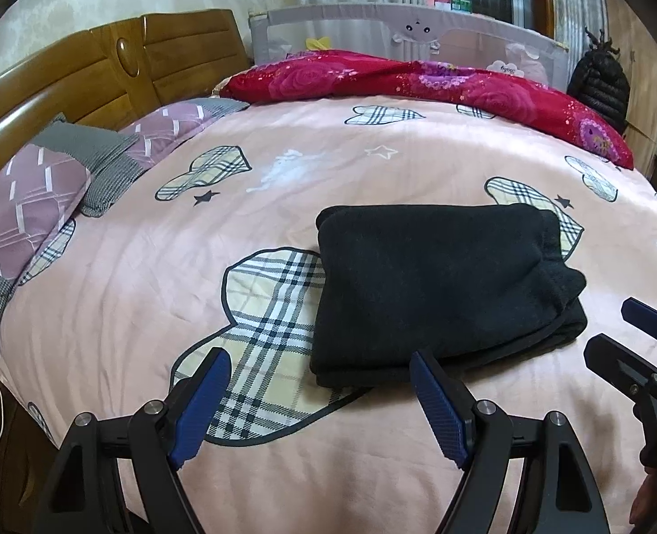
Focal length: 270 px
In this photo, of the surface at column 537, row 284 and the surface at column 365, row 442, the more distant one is the surface at column 537, row 284.
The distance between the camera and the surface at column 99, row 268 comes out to 11.3 inches.
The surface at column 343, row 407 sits 6.6 inches from the camera.
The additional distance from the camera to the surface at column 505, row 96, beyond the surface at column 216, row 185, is 7.3 inches.
